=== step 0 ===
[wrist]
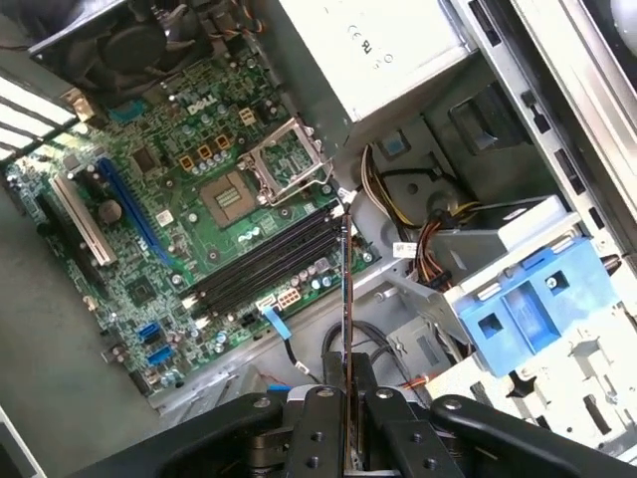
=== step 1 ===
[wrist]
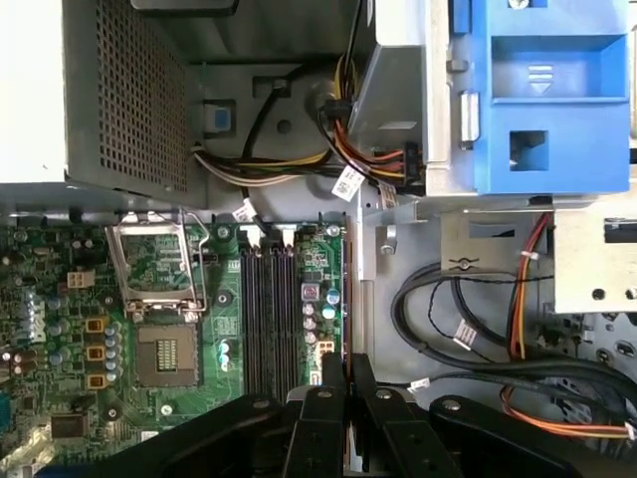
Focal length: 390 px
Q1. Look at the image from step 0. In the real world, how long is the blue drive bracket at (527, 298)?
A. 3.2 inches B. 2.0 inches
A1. A

